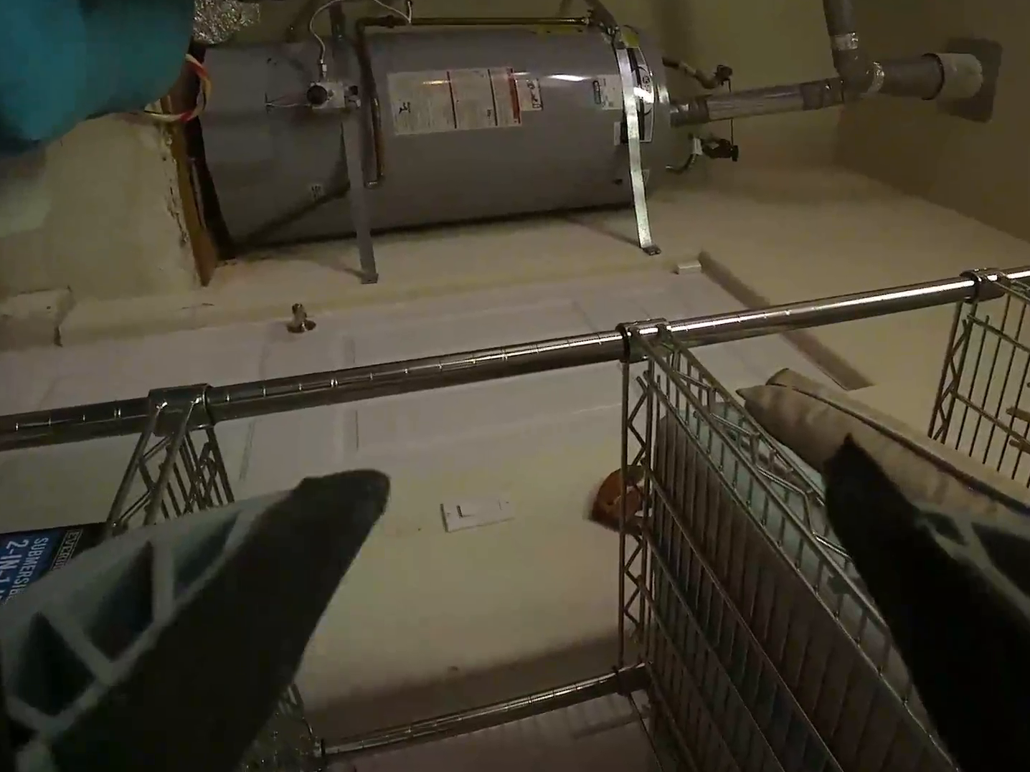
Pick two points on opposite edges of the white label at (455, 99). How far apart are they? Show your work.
Actual span ≈ 37.9 cm
Edges: (390, 104), (519, 96)
Apparent span = √((519 - 390)² + (104 - 96)²) = 129 px
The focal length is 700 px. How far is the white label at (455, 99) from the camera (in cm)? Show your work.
Depth = focal length × actual span / apparent span = 700 × 37.9 / 129 = 205.7 cm
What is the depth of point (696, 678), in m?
0.58
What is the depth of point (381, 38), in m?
2.01
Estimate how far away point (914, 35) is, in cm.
263.2
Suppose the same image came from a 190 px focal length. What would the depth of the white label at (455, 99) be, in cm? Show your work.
Depth = focal length × actual span / apparent span = 190 × 37.9 / 129 = 55.8 cm
